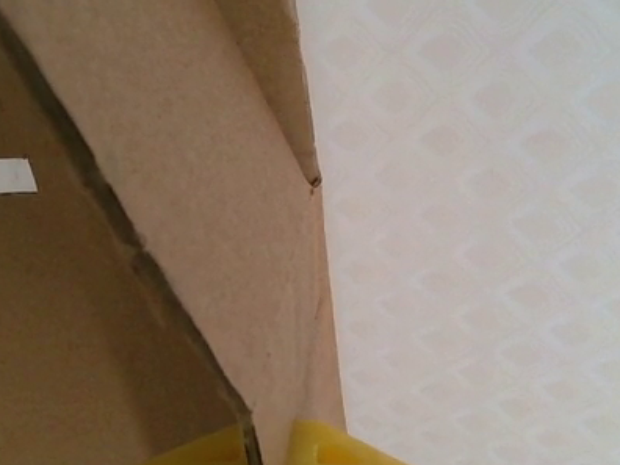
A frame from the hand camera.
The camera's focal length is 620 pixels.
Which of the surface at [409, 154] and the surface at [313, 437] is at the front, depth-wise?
The surface at [313, 437].
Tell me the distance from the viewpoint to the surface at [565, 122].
About 42.1 cm.
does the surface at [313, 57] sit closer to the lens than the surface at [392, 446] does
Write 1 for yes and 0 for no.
1
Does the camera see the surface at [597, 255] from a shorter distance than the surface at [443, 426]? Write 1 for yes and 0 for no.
1
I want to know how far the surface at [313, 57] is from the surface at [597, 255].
About 25.4 cm.
